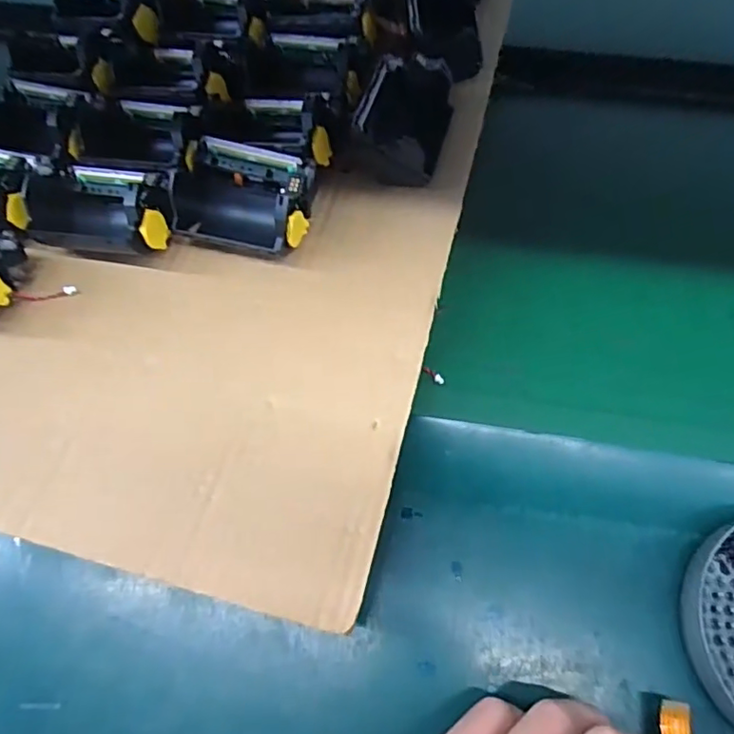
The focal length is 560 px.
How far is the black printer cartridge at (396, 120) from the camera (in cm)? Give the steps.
Endpoints: (402, 58), (402, 185)
True size ≈ 7.6 cm
Size in the image = 185 − 58 = 127 px
Distance = focal length × true size / size in the image = 560 × 7.6 / 127 = 33.5 cm
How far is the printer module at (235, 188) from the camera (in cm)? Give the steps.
Endpoints: (173, 181), (309, 212)
True size ≈ 7.8 cm
Size in the image = √((309 − 173)² + (212 − 181)²) = 139 px
Distance = focal length × true size / size in the image = 560 × 7.8 / 139 = 31.4 cm
